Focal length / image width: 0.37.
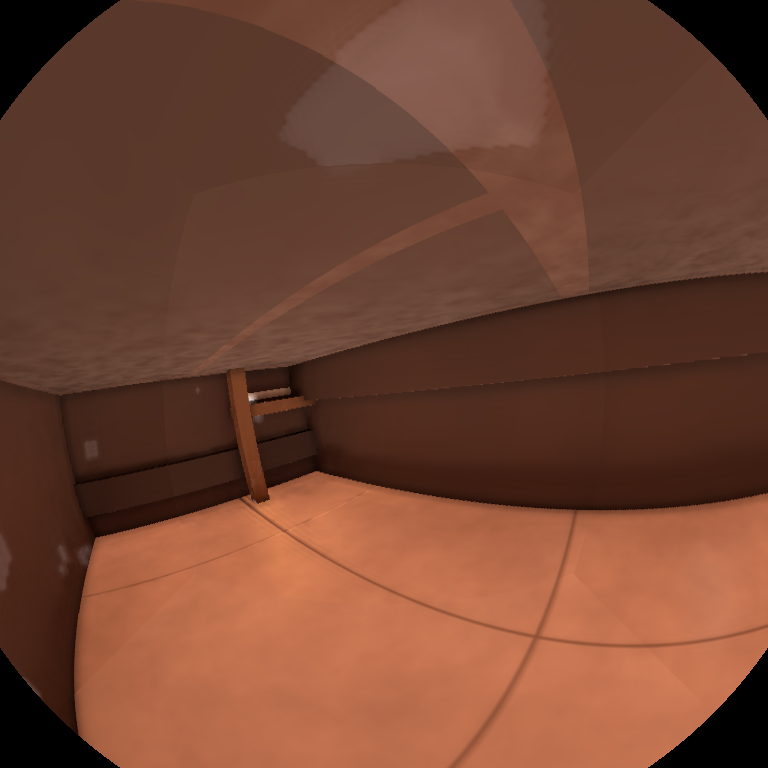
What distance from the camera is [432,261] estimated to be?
228 mm

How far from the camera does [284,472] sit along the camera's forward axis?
0.996m

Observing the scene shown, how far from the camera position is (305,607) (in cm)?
33.9

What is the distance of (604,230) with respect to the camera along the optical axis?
0.156m

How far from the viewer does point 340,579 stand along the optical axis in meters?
0.415

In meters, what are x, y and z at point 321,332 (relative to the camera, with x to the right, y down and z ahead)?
(-0.112, -0.092, 0.487)

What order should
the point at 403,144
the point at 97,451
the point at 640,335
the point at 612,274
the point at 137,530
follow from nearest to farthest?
the point at 403,144
the point at 612,274
the point at 640,335
the point at 97,451
the point at 137,530

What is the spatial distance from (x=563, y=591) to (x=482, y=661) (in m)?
0.165

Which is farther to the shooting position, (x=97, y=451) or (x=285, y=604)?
(x=97, y=451)

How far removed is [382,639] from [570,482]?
473mm

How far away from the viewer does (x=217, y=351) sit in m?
0.464

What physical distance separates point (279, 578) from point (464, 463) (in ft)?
1.620

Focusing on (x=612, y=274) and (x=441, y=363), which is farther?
(x=441, y=363)

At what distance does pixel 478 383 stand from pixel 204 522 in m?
0.841

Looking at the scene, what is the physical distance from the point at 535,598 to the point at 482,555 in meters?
0.149

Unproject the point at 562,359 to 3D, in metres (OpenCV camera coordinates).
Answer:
(0.325, -0.045, 0.439)

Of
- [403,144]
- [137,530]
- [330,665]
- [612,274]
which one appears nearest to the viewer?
[403,144]

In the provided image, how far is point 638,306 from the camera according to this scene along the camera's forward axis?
1.075ft

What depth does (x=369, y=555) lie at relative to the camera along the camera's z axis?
1.596 ft

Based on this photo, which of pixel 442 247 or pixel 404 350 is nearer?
pixel 442 247

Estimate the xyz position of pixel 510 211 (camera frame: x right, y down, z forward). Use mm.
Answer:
(81, -111, 145)

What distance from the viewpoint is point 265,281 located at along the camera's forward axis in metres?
0.211

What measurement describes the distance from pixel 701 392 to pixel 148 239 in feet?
2.459
